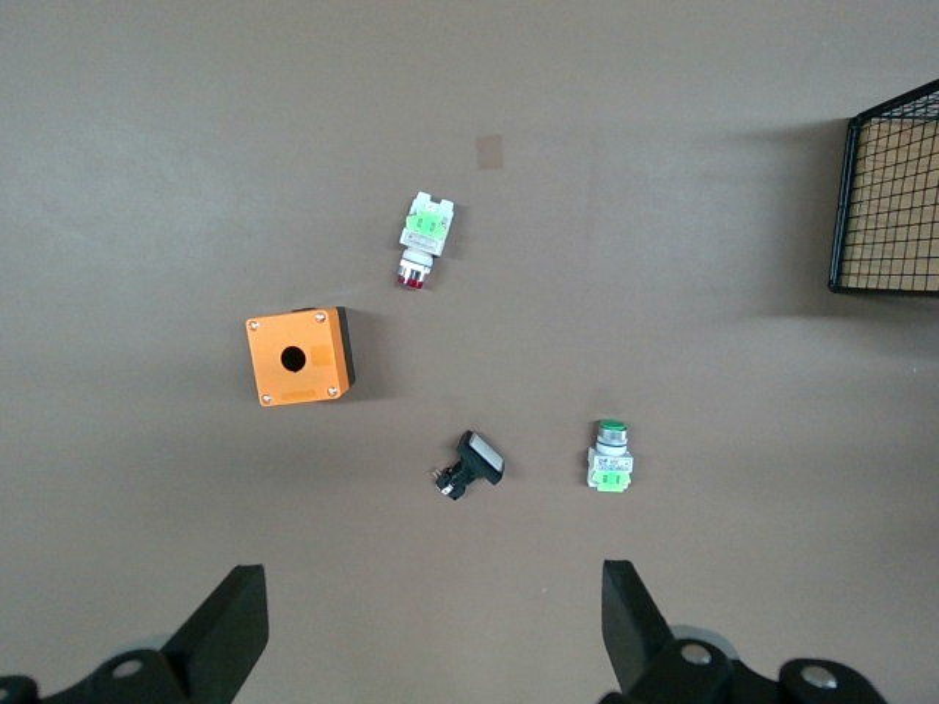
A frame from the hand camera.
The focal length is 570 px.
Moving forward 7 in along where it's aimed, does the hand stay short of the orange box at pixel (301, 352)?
yes
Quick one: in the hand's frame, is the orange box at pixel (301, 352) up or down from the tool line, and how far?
up 1.5 in
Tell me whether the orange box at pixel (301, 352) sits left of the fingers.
yes
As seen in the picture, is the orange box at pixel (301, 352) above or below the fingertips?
above
